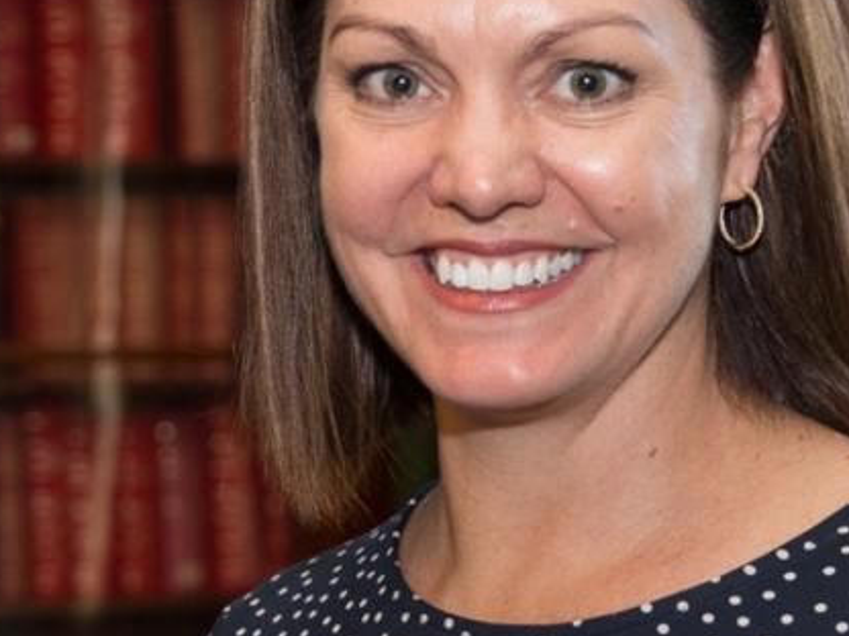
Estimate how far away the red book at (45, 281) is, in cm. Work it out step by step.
Edge pixels: (50, 193), (52, 350)
Real span ≈ 23.3 cm
Span in pixels = √((52 − 50)² + (350 − 193)²) = 157 px
Focal length ≈ 2940 px
Distance = focal length × real span / span in pixels = 2940 × 23.3 / 157 = 436.3 cm
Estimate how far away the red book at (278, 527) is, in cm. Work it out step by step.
Edge pixels: (259, 465), (267, 576)
Real span ≈ 16.9 cm
Span in pixels = √((267 − 259)² + (576 − 465)²) = 111 px
Distance = focal length × real span / span in pixels = 2940 × 16.9 / 111 = 447.6 cm
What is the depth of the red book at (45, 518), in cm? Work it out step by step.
Edge pixels: (45, 407), (53, 605)
Real span ≈ 29.5 cm
Span in pixels = √((53 − 45)² + (605 − 407)²) = 198 px
Distance = focal length × real span / span in pixels = 2940 × 29.5 / 198 = 438.0 cm
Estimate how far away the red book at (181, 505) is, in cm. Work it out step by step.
Edge pixels: (176, 413), (186, 598)
Real span ≈ 28.2 cm
Span in pixels = √((186 − 176)² + (598 − 413)²) = 185 px
Distance = focal length × real span / span in pixels = 2940 × 28.2 / 185 = 448.2 cm
